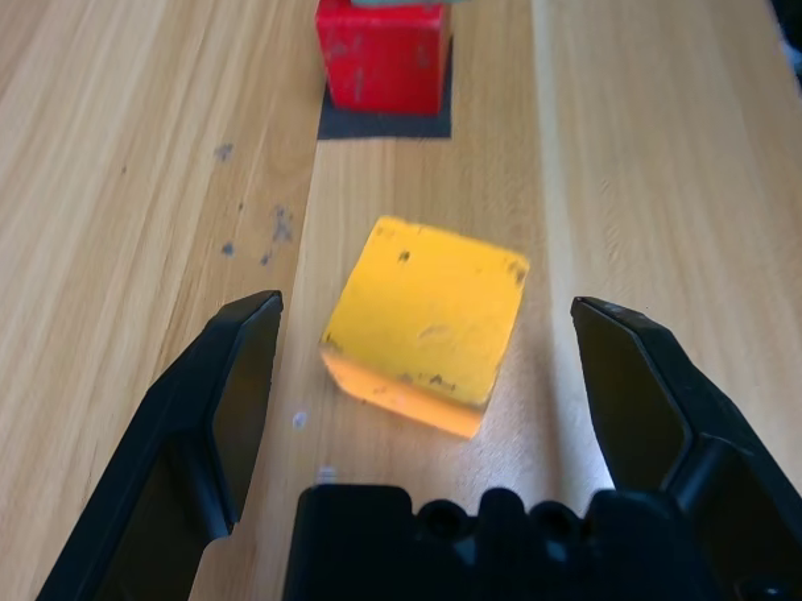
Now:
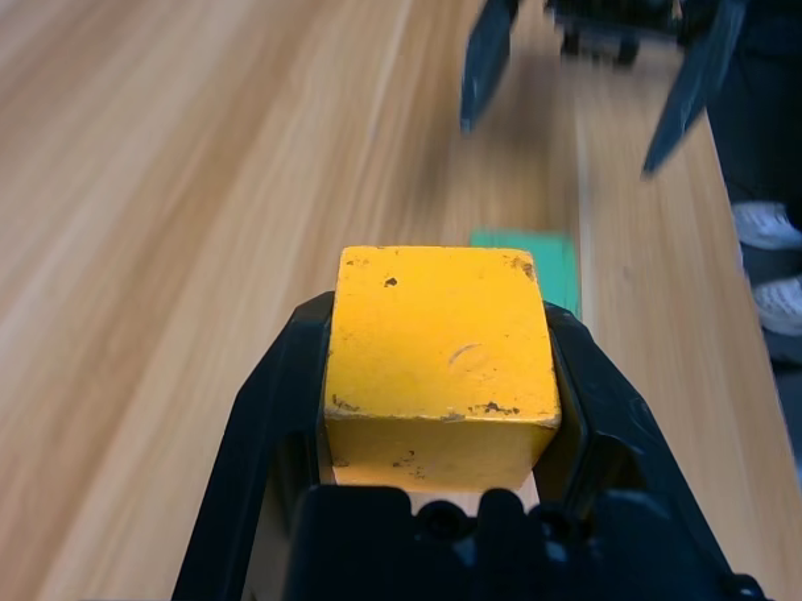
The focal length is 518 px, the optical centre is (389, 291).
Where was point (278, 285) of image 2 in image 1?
[148, 18]
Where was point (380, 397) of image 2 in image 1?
moved
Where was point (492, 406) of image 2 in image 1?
moved
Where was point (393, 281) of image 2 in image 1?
moved
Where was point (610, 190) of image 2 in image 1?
out of view
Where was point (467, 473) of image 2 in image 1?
moved
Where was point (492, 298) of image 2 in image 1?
moved
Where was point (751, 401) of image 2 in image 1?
[745, 42]
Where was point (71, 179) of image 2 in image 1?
out of view
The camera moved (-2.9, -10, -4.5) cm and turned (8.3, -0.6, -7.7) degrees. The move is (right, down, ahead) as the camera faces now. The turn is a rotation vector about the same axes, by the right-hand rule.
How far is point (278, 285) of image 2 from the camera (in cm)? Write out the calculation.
Match in image 1: (148, 18)
Lens distortion: small
Without the rotation = (148, 18) rotated by (-8.3, 0.6, 7.7) degrees = (201, 82)
Disparity in y = 82 − 285 = -203 px
Pixels from centre = 82 − 291 = -209 px
Depth = (focal length × move down − pixels from centre × move ahead) / disparity = (518 × (-10) − (-209) × (-4.5)) / (-203) = (-5180 − 940.5) / (-203) = -6120.5 / (-203) = 30.2 cm
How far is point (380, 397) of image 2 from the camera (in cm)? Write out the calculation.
Match in image 1: it moved, so can't triangulate
Depth ≈ 8.9 cm
